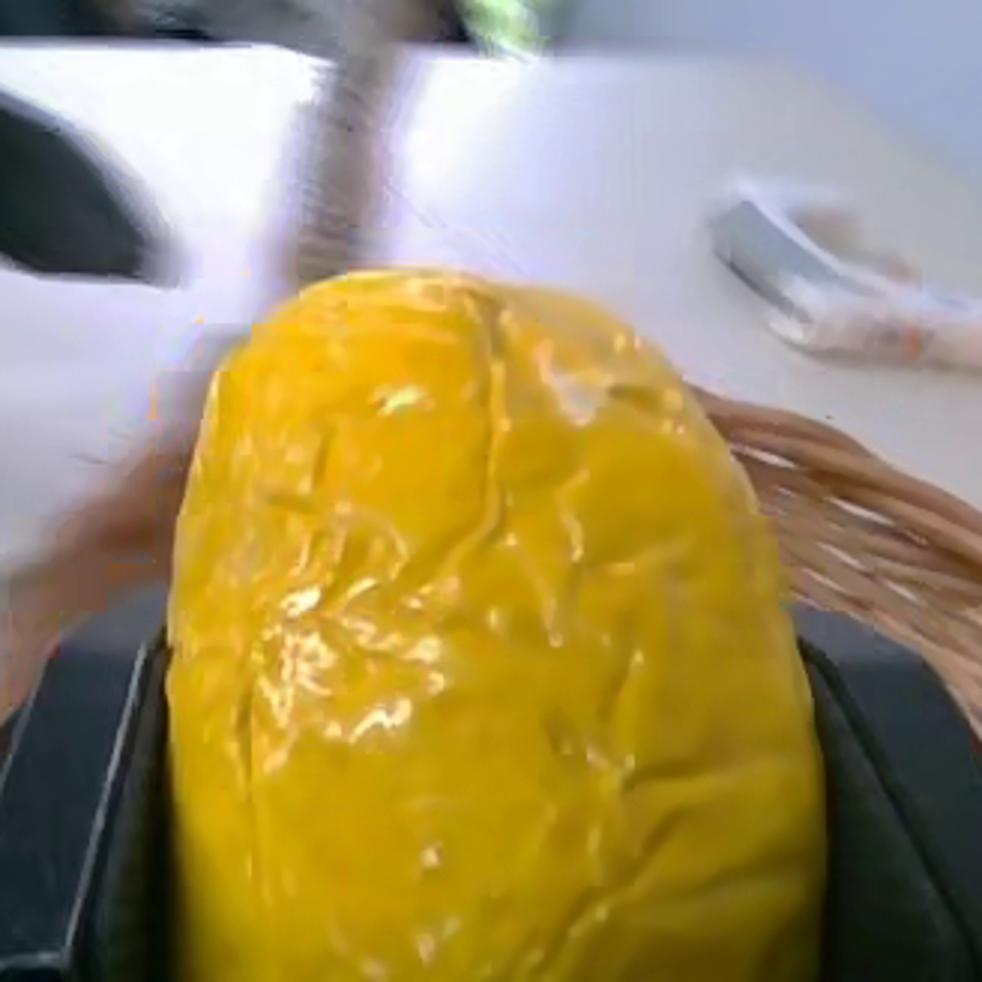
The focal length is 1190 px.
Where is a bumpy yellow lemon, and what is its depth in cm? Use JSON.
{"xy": [504, 830], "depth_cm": 6.1}
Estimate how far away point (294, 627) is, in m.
0.068
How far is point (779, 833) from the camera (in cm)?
6.6
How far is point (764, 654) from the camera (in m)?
0.070
